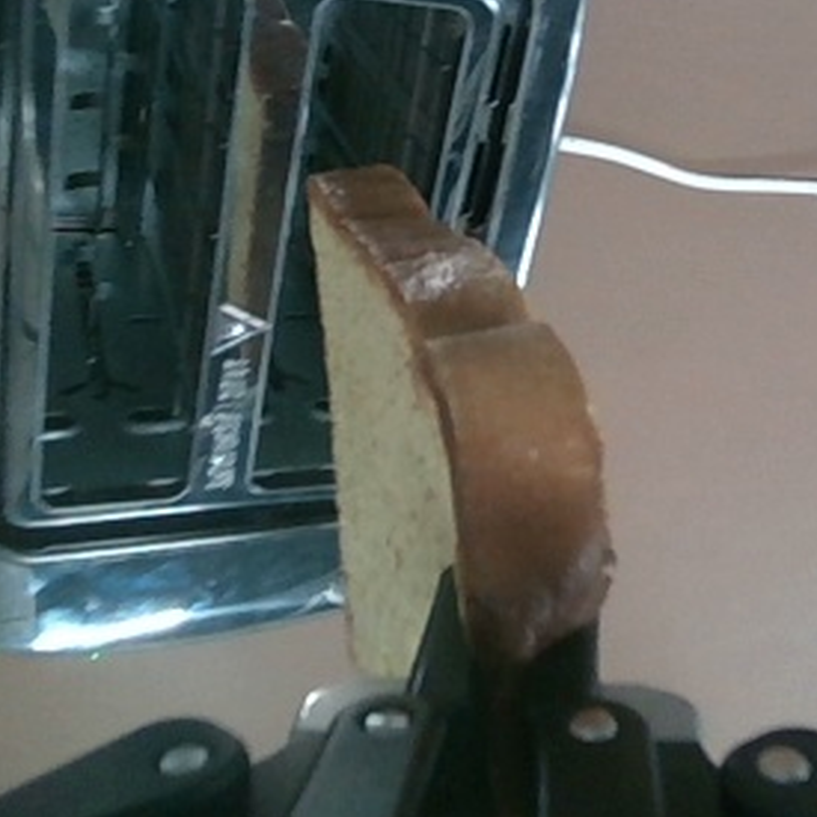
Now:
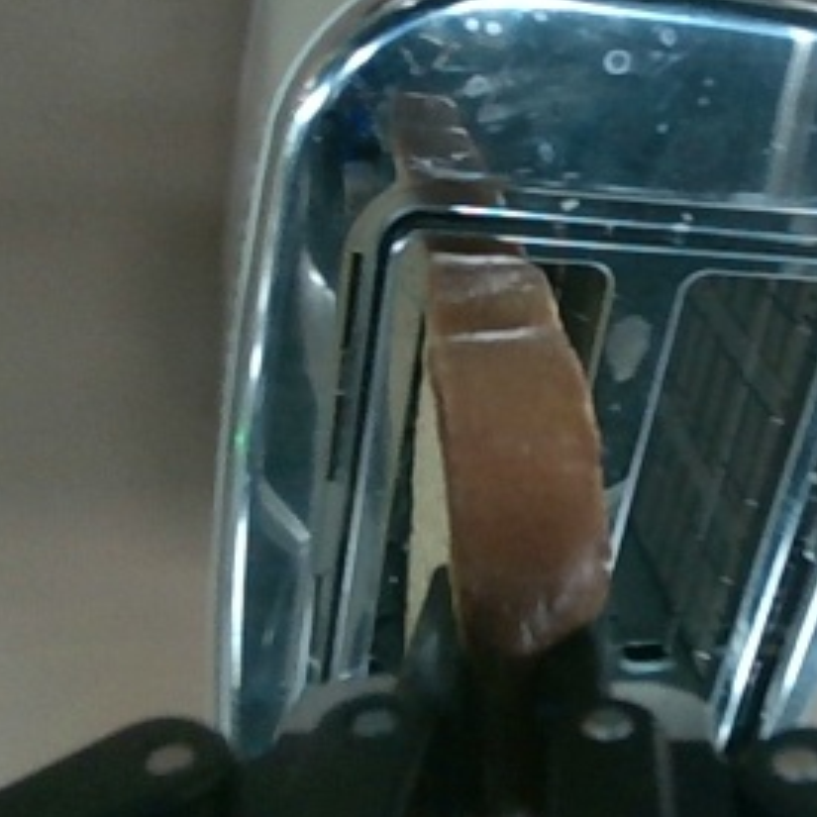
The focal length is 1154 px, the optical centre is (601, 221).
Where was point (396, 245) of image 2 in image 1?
out of view
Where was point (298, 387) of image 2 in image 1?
out of view
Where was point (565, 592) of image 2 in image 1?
on the gripper
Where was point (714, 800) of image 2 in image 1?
on the gripper
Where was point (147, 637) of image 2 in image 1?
out of view
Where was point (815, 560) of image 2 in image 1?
hidden
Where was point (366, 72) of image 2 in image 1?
out of view
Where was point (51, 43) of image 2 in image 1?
out of view
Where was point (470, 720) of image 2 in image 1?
on the gripper
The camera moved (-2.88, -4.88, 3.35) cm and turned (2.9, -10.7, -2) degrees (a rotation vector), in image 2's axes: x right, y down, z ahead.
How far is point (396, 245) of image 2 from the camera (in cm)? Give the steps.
In image 1: out of view, so can't triangulate
Depth ≈ 21.3 cm
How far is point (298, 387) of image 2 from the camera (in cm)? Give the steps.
In image 1: out of view, so can't triangulate
Depth ≈ 22.2 cm
